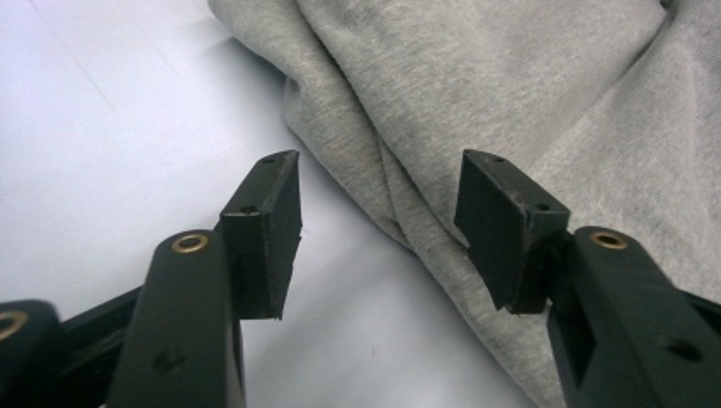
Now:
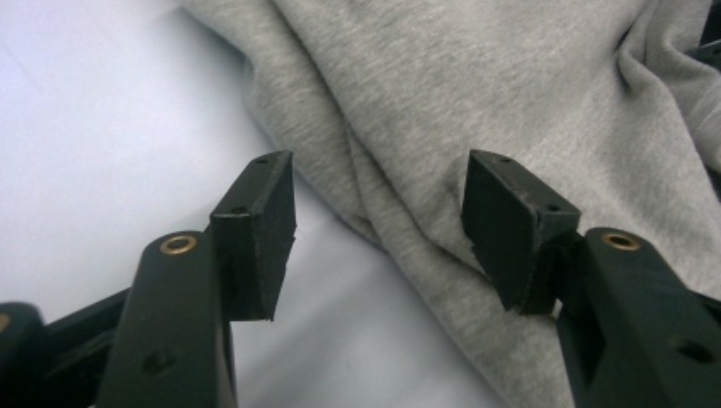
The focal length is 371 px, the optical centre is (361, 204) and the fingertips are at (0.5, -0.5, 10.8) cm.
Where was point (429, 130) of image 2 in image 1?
[447, 139]
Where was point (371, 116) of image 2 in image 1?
[397, 129]
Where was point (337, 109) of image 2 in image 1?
[370, 123]
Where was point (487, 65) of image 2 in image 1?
[497, 87]
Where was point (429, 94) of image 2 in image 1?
[447, 109]
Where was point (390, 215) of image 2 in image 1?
[416, 213]
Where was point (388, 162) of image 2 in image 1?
[412, 167]
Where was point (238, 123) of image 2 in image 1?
[280, 137]
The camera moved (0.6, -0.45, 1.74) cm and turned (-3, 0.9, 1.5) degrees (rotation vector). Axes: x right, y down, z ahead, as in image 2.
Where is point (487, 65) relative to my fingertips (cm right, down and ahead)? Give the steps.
Match in image 1: (497, 87)
Lens distortion: small
Without the rotation = (497, 87) rotated by (3, -0.9, -1.5) degrees = (489, 62)
Disparity in y = 62 - 65 = -3 px, too small to triangulate
Depth by eye: about 12.7 cm
Right of the camera = (x - centre x) * depth / focal length = (487 - 361) * 12.7 / 371 = 4.3 cm
Down from the camera = (y - centre y) * depth / focal length = (65 - 204) * 12.7 / 371 = -4.8 cm
Offset = (right, down, depth) - fingertips = (4.3, -4.8, 12.7) - (0.5, -0.5, 10.8) = (3.8, -4.3, 1.9) cm
Would closing now pinch that exact spot? no
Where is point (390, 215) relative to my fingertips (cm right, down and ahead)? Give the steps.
Match in image 1: (416, 213)
Lens distortion: small, but the point shifts too little to triangulate reliably
Depth by eye: about 11.0 cm
Right of the camera = (x - centre x) * depth / focal length = (390 - 361) * 11.0 / 371 = 0.9 cm
Down from the camera = (y - centre y) * depth / focal length = (215 - 204) * 11.0 / 371 = 0.3 cm
Offset = (right, down, depth) - fingertips = (0.9, 0.3, 11.0) - (0.5, -0.5, 10.8) = (0.4, 0.8, 0.2) cm
Would closing now pinch that exact spot? yes
